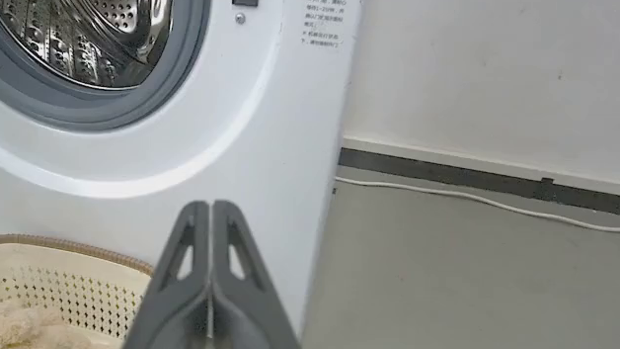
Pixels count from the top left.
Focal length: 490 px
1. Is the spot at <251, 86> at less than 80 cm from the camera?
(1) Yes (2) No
(1) Yes
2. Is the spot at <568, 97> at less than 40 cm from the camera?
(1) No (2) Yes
(1) No
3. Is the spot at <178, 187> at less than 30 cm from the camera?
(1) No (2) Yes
(1) No
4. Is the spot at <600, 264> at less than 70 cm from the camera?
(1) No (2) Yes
(1) No
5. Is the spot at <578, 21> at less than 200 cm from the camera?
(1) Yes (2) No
(1) Yes
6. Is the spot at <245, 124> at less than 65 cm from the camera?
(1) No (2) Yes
(2) Yes
